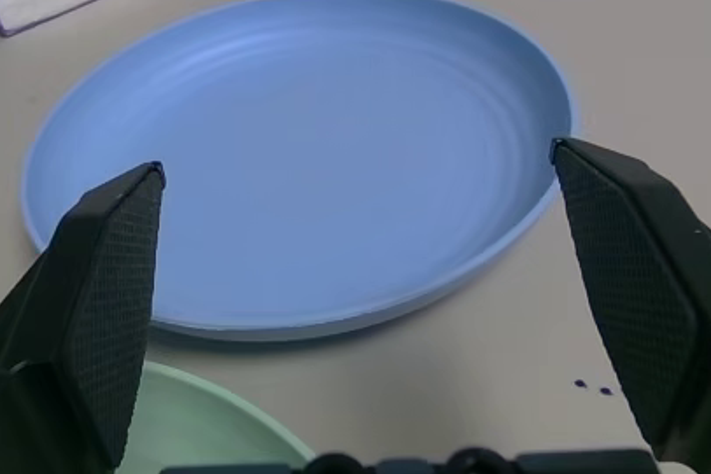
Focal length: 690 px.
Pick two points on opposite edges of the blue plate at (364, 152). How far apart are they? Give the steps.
True size ≈ 18.6 cm
Endpoints: (24, 220), (576, 110)
Size in the image = √((576 - 24)² + (220 - 110)²) = 563 px
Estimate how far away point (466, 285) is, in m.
0.21
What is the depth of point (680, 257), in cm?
8.6
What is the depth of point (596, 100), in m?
0.28
